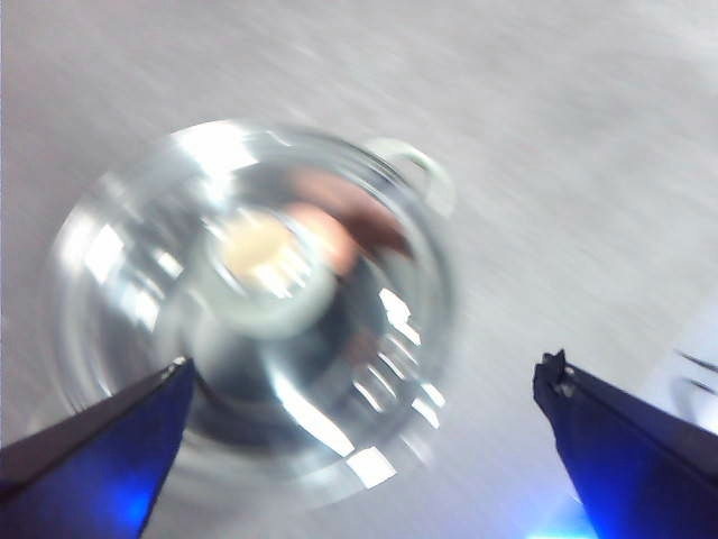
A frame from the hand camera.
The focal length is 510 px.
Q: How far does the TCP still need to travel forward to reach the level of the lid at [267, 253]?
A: In the pointing direction, the distance still to close between the jaws and the lid at [267, 253] is 13.6 cm.
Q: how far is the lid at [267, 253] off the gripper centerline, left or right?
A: Taken left-right from the claw, the lid at [267, 253] is located 5.2 cm to the left.
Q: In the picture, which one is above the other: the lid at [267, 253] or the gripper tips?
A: The lid at [267, 253] appears above the gripper tips in the picture.
